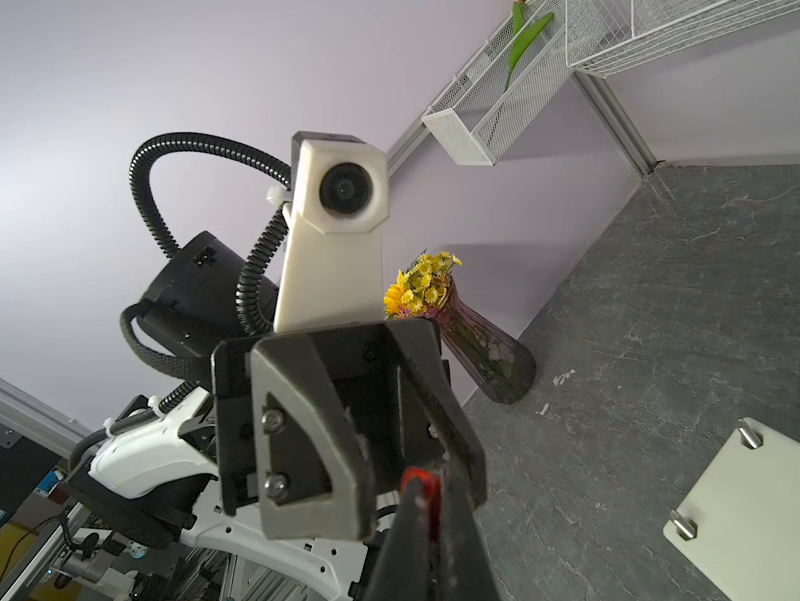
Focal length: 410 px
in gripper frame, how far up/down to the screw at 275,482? down by 2.2cm
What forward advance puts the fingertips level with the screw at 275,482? about 2.2cm
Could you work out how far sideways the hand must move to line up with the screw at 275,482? left by 4.7cm
